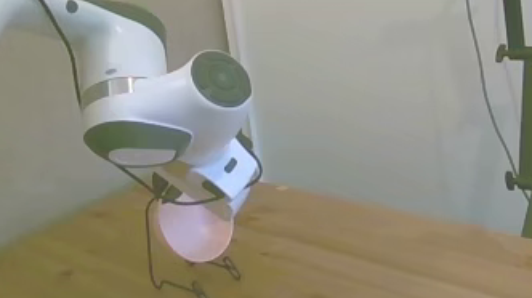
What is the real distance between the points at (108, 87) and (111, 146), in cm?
6.1
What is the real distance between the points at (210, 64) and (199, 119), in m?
0.058
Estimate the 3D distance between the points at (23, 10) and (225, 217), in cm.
37.6
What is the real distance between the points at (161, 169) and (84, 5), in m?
0.263
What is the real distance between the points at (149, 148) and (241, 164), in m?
0.164
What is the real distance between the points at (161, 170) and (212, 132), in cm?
19.2
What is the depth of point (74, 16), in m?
0.641
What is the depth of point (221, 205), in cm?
80.9
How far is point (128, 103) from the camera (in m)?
0.633
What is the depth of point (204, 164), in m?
0.737
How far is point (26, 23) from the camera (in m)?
0.619
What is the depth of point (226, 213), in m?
0.813
